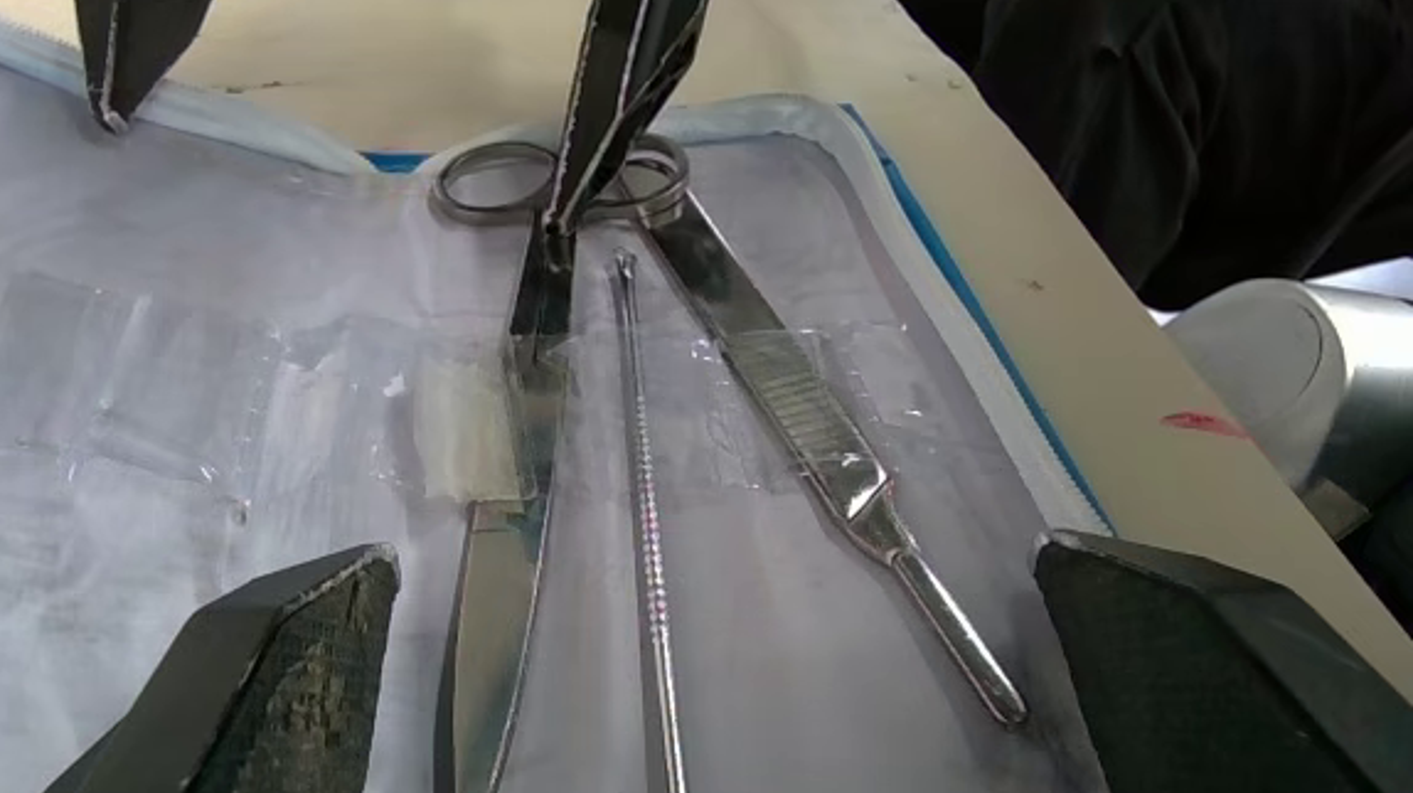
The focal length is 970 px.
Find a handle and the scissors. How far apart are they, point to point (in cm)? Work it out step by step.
Handle: pixel (946, 616), depth ~ 10.5 cm
Scissors: pixel (503, 555), depth ~ 11.0 cm
Offset in the image plane ~ 4.9 cm
Depth offset = 11.0 - 10.5 = 0.5 cm
Straight-line distance = sqrt(offset in the image plane**2 + depth offset**2) = sqrt(4.9**2 + 0.5**2) = 4.9 cm
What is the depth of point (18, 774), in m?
0.087
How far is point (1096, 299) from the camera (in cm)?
15.5
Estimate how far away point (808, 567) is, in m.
0.111
